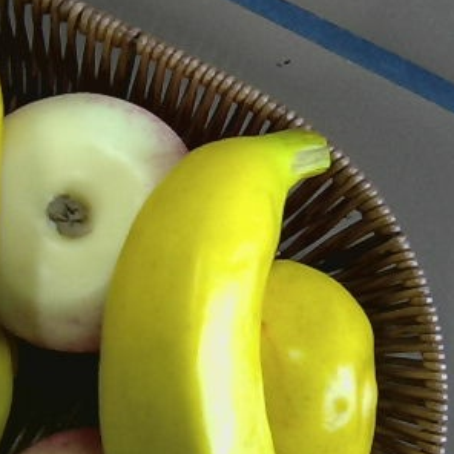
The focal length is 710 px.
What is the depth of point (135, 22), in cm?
27.8
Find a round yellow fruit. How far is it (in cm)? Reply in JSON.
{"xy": [316, 344], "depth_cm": 19.4}
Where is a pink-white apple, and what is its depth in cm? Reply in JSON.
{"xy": [83, 160], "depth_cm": 19.9}
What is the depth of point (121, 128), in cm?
20.4
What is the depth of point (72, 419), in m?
0.258
